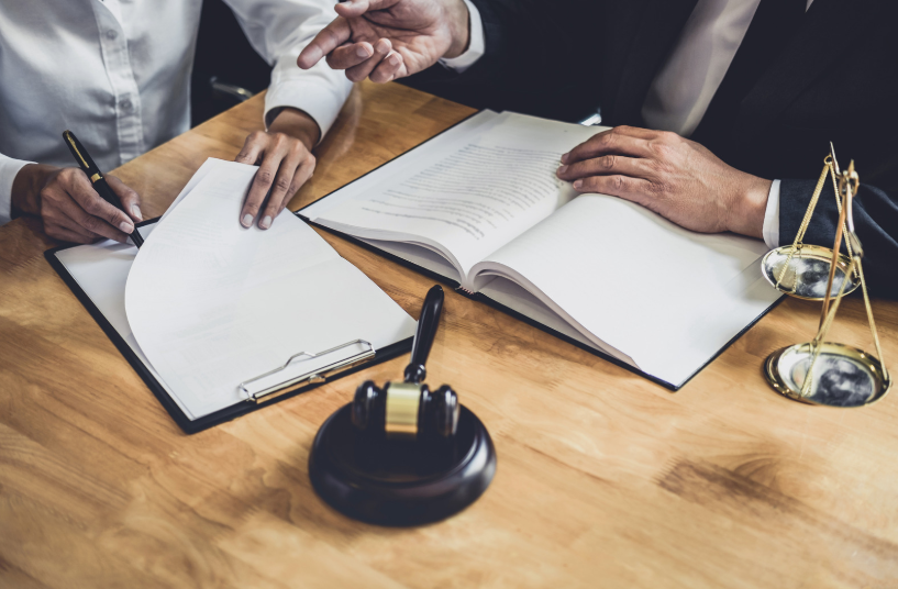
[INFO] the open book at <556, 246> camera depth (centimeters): 77.8
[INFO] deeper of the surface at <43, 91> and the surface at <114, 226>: surface at <43, 91>
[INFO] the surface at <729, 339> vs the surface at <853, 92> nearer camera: surface at <729, 339>
